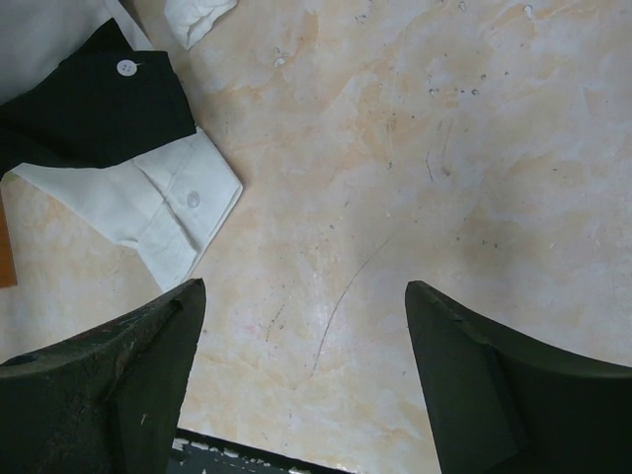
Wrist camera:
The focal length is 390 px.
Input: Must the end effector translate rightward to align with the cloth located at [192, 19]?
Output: No
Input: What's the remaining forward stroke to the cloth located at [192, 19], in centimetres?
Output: Close to 20.8 cm.
